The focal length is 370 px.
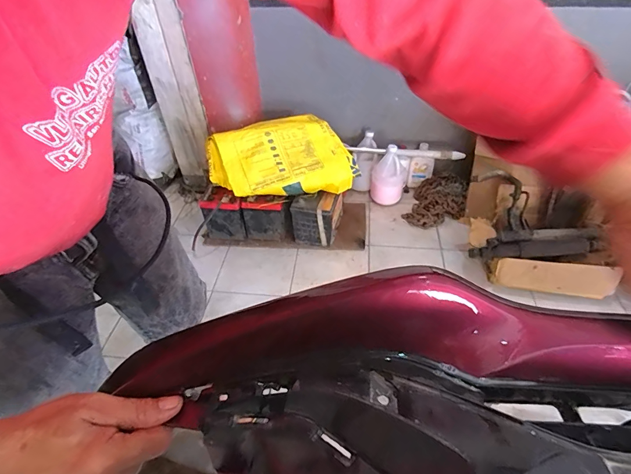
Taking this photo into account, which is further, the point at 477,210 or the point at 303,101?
the point at 303,101

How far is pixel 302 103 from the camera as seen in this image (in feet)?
6.026

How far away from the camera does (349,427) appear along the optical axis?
24.1cm

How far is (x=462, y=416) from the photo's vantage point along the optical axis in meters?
0.229

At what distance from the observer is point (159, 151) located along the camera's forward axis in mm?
1754

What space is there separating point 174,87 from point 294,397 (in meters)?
1.549

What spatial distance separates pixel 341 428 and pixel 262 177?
3.900 feet

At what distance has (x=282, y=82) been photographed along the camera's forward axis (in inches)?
71.45

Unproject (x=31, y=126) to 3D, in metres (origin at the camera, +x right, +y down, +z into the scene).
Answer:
(-0.189, -0.073, 0.244)

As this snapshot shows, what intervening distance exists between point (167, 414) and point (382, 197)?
1.471 metres

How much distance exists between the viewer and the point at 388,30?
274mm

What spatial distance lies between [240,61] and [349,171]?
61.9 centimetres

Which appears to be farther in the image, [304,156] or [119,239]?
[304,156]

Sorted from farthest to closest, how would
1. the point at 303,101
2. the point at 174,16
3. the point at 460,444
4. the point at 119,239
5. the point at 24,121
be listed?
the point at 303,101 > the point at 174,16 > the point at 119,239 > the point at 24,121 > the point at 460,444

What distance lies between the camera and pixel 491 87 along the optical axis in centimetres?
27.8

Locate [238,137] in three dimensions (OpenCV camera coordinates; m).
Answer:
(-0.297, -0.382, 1.404)

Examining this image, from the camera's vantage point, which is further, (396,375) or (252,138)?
(252,138)

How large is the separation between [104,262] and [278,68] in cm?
148.4

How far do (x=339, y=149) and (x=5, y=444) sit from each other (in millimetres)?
1308

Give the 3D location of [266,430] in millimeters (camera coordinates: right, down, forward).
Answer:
(-37, 144, 273)

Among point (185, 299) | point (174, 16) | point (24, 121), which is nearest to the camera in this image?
point (24, 121)

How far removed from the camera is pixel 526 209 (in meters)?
1.374

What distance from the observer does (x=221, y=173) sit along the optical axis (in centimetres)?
141.2
